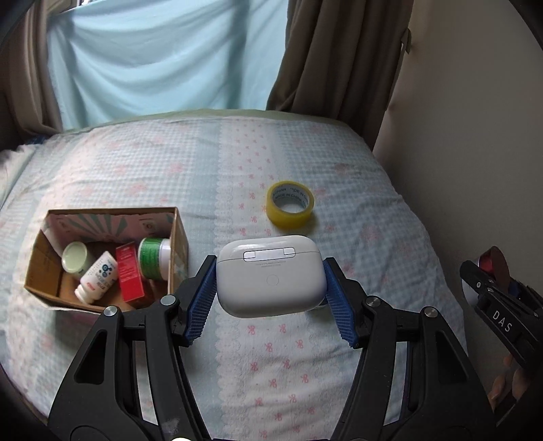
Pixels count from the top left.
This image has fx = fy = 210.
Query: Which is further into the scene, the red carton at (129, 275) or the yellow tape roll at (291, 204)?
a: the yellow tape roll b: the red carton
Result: a
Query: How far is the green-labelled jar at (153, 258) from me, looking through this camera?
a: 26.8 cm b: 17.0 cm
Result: a
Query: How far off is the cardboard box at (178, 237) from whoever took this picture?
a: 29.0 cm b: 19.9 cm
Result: a
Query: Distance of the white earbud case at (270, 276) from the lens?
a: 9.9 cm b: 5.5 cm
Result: a
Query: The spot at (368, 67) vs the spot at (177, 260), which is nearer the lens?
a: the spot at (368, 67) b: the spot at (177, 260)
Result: b
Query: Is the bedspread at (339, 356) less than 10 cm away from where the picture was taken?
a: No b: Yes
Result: a
